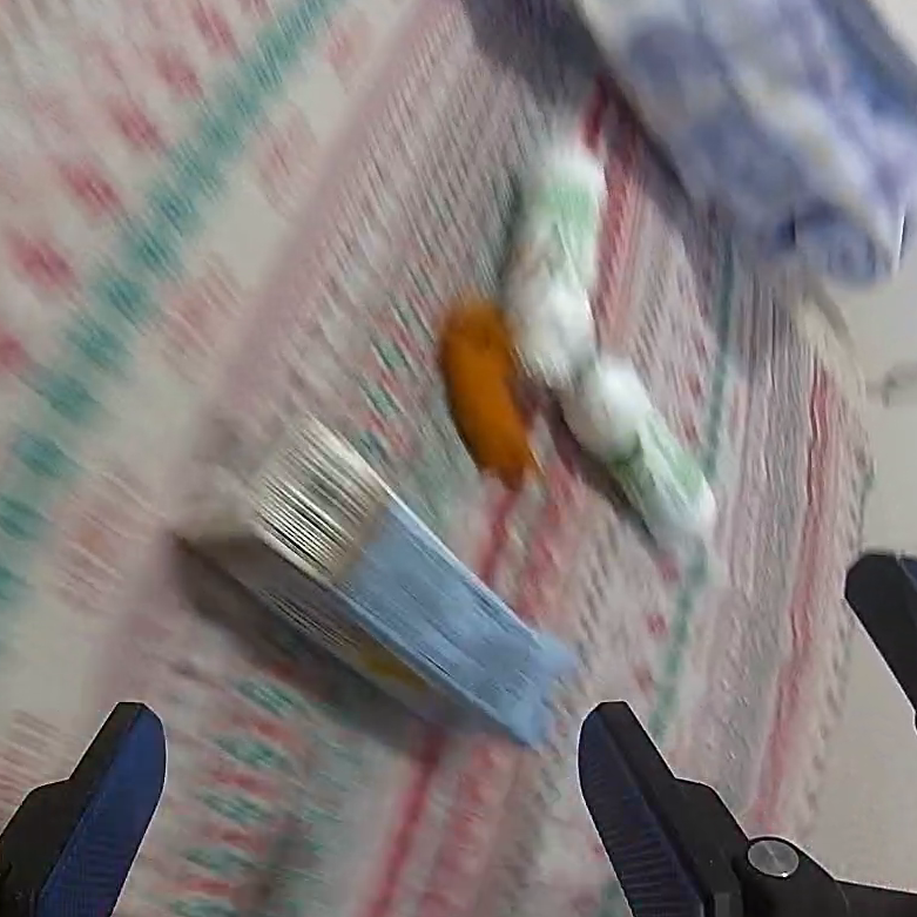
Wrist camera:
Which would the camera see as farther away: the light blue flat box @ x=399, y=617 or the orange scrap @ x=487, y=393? orange scrap
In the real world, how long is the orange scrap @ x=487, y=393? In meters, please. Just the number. 0.074
